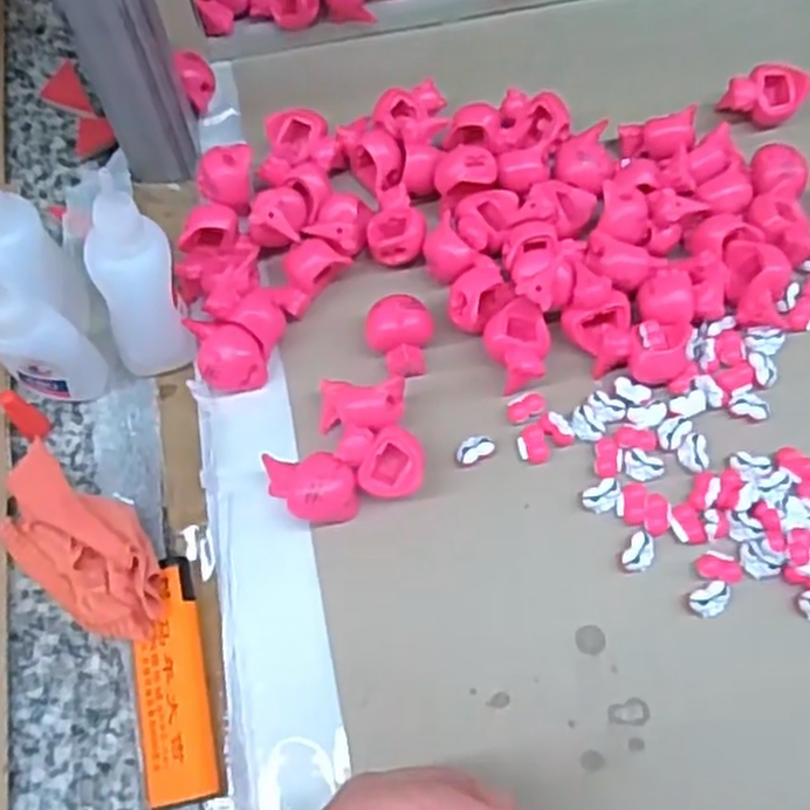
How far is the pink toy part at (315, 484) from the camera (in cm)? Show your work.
Edge pixels: (268, 488), (356, 488)
Physical size: about 3.2 cm
Size in the image = 356 - 268 = 88 px
Focal length: about 860 px
Depth = focal length * physical size / size in the image = 860 * 3.2 / 88 = 31.3 cm
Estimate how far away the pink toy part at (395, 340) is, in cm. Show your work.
Edge pixels: (399, 294), (399, 375)
Physical size: about 3.2 cm
Size in the image = 375 - 294 = 81 px
Depth = focal length * physical size / size in the image = 860 * 3.2 / 81 = 34.0 cm
